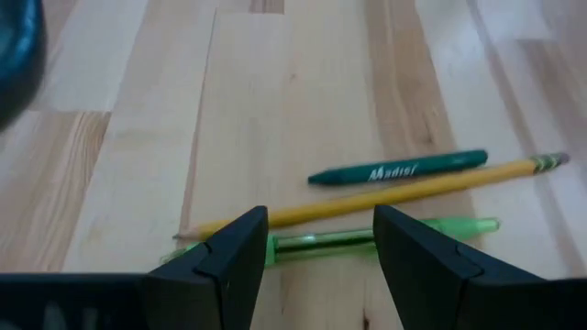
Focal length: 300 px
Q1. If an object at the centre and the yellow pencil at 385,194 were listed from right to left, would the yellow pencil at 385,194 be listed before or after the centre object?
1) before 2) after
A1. 1

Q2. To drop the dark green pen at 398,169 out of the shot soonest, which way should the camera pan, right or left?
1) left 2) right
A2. 1

